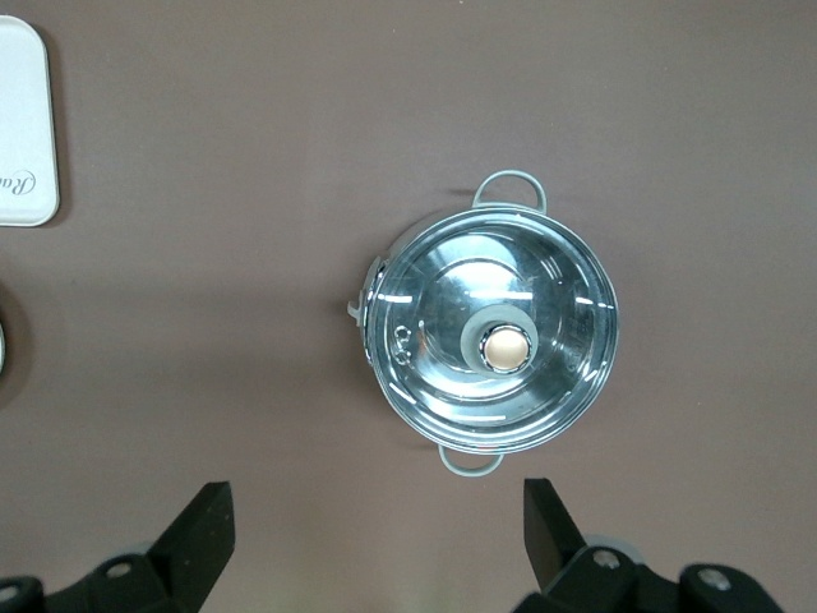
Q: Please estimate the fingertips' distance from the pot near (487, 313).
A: approximately 28.7 cm
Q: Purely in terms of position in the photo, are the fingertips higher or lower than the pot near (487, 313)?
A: lower
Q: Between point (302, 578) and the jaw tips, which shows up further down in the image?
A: point (302, 578)
